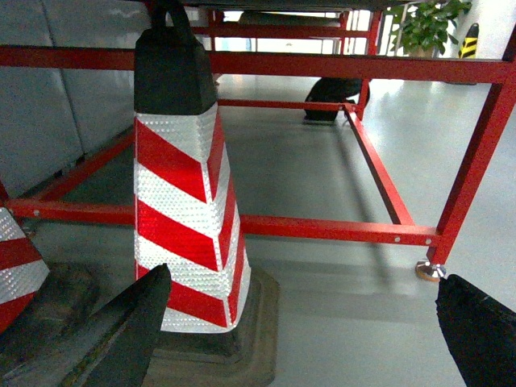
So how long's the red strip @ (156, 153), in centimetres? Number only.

12.1

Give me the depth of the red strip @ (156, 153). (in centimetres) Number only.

48.0

